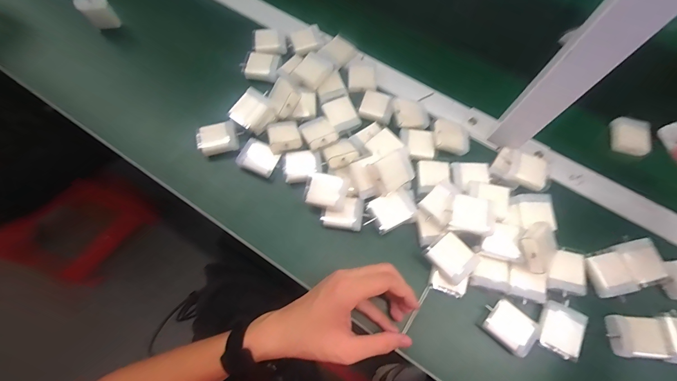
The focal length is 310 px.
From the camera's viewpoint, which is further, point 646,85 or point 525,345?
point 646,85

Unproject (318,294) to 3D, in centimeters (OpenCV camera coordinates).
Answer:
(-2.0, 10.6, 31.8)

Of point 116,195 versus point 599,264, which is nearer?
point 599,264

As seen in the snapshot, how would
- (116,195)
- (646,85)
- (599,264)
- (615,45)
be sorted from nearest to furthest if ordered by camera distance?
(615,45), (599,264), (646,85), (116,195)

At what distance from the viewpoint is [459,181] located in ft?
1.322

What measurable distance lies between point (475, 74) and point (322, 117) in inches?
30.90

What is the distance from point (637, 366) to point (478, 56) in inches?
34.77

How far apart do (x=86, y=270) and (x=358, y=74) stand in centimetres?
120.3

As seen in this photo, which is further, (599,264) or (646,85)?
(646,85)

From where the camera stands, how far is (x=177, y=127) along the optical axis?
1142mm

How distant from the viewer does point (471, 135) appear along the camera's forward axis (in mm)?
444

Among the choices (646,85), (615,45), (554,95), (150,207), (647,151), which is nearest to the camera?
(615,45)

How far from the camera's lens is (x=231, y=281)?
54.9 cm

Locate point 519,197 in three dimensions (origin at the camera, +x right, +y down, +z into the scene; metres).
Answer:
(0.231, 0.009, 0.398)

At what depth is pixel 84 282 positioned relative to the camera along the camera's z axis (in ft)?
3.624

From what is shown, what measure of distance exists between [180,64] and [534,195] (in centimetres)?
88.6

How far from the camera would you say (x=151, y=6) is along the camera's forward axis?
0.592 metres

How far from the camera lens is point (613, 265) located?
36.8 cm

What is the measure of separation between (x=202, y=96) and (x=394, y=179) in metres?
0.932

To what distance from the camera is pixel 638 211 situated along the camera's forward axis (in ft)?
1.324

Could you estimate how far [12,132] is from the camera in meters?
0.613

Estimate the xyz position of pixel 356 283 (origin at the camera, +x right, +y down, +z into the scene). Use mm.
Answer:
(18, 93, 310)

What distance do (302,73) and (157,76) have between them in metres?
0.600
